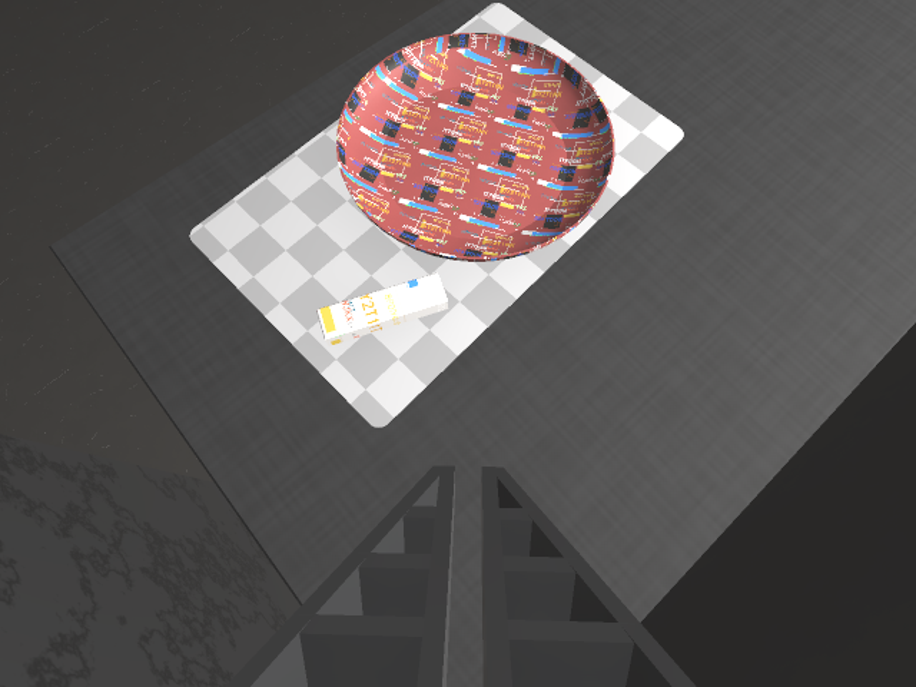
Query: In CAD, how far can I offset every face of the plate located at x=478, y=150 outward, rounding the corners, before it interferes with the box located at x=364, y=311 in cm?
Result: 1.2 cm
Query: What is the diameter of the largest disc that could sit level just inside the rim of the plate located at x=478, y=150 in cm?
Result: 22.3 cm
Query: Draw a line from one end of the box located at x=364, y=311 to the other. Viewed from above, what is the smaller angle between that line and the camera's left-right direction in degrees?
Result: 19 deg
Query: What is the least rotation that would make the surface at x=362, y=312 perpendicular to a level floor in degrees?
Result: 90 deg
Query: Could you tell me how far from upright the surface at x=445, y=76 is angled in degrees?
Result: 65 deg
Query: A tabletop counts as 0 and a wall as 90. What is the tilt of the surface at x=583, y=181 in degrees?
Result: 29 deg
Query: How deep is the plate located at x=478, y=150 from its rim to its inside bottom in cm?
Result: 2.7 cm
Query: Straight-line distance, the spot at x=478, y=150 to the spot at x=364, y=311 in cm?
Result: 18.0 cm
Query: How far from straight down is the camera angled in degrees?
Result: 20 deg
